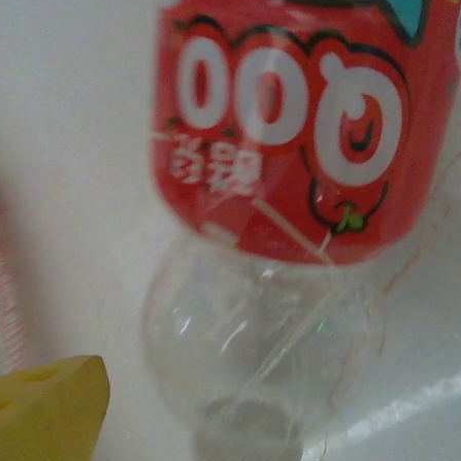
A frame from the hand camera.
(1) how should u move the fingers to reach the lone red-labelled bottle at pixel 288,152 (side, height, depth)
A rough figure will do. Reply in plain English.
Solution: 0 cm to the left, 6 cm up and 1 cm back in the hand's frame.
